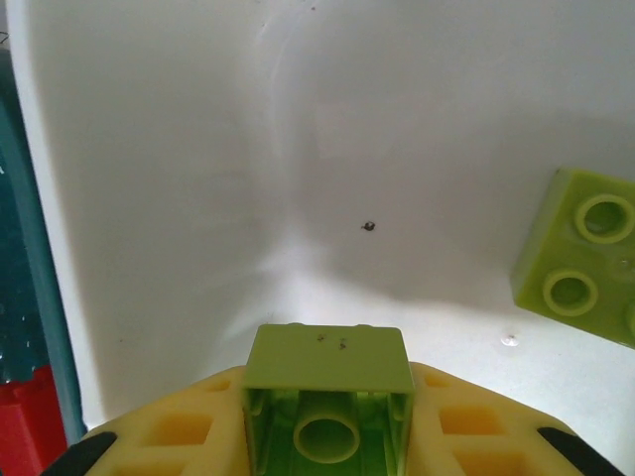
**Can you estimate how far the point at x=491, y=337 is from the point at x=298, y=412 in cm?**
6

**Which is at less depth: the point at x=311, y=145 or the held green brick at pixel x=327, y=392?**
held green brick at pixel x=327, y=392

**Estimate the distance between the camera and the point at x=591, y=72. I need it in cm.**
9

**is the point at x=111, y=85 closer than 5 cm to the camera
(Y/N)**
N

